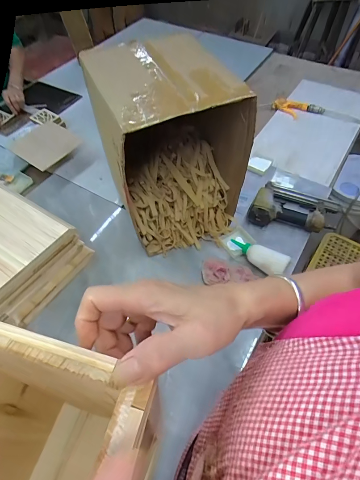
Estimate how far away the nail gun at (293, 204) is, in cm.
82.1
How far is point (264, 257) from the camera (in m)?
0.718
